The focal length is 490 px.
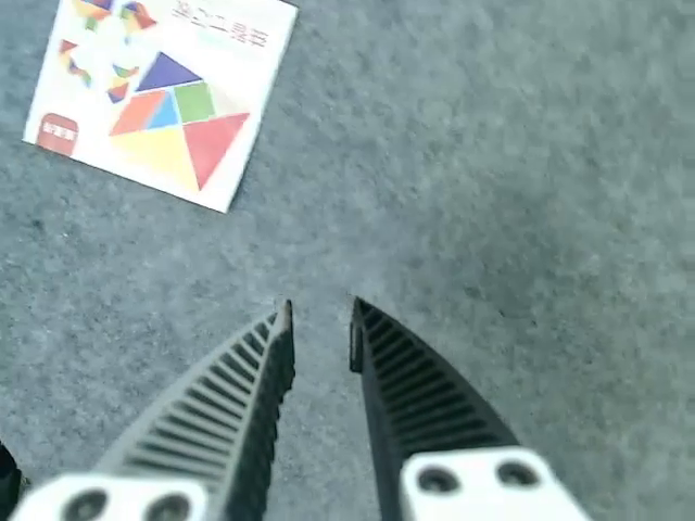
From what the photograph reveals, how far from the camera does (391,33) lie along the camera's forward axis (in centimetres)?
21.4

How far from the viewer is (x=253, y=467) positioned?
0.089 m

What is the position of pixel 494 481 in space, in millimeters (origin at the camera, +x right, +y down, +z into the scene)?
(22, 32, 73)

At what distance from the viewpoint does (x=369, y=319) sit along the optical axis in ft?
0.399

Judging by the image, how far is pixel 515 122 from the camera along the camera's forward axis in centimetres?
22.0

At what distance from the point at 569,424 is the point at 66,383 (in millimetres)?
244

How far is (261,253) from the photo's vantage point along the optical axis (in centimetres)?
22.8

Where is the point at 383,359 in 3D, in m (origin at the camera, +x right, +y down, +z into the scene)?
(0.008, 0.021, 0.107)

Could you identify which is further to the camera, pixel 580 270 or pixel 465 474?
pixel 580 270

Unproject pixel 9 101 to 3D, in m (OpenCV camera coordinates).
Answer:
(-0.151, -0.073, 0.218)

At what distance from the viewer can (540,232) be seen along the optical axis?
227 millimetres

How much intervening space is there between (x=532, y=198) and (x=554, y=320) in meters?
0.059

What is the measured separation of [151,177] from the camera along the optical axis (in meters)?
0.224

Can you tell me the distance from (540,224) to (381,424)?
0.543 feet

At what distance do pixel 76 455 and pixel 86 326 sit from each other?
0.066 m

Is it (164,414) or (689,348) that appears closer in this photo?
(164,414)

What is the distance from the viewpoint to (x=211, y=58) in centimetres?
21.8

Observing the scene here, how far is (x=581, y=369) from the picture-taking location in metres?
0.236

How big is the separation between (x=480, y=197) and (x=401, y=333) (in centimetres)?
13.0

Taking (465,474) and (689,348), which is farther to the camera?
(689,348)

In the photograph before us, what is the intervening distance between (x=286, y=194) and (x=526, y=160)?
110mm
